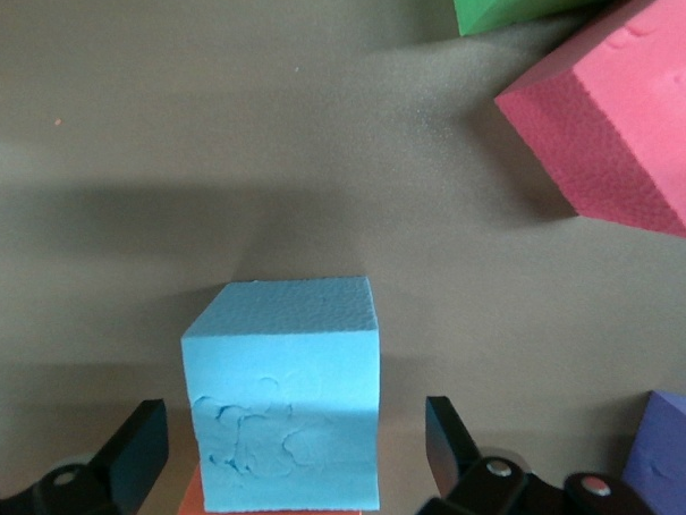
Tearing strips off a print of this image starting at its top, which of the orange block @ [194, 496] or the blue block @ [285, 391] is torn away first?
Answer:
the blue block
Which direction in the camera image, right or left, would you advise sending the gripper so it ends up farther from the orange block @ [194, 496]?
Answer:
right
